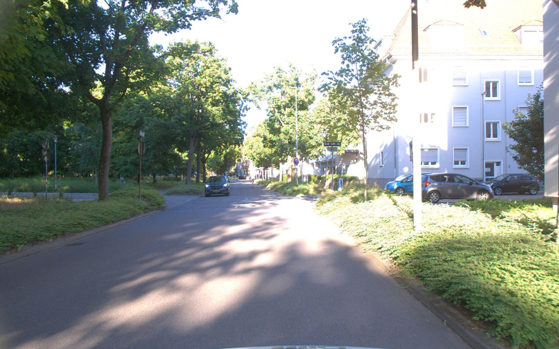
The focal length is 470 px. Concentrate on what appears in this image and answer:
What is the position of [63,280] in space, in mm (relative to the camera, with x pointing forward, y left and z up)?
(7104, 3333, -1570)

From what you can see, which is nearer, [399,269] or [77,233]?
[399,269]

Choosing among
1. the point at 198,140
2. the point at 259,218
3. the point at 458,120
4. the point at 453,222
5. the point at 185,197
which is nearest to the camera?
the point at 453,222

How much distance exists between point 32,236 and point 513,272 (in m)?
9.70

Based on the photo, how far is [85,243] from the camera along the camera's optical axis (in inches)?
456

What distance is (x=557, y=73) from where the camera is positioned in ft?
54.3

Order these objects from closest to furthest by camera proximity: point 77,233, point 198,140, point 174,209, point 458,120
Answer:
point 77,233 → point 174,209 → point 458,120 → point 198,140

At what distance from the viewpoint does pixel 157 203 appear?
2175cm

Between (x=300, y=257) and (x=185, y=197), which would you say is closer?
(x=300, y=257)

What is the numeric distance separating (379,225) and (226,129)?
47399 mm

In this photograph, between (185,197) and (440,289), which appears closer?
(440,289)

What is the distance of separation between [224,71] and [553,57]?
29.6m

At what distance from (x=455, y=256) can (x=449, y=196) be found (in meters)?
19.8

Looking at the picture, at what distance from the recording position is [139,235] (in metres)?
12.6

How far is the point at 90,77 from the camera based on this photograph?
18.3 metres

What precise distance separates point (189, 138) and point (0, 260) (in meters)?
43.2

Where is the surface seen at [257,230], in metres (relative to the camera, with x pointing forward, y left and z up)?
(13.09, 0.73, -1.56)

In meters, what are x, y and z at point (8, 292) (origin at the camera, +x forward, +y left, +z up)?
(6.46, 3.79, -1.58)

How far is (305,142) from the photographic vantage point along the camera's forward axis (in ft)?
132

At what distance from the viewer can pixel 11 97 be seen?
68.8ft

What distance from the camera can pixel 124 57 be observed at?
55.5 ft

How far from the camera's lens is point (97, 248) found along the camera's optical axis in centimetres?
1048

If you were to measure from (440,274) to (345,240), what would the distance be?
5.34 m
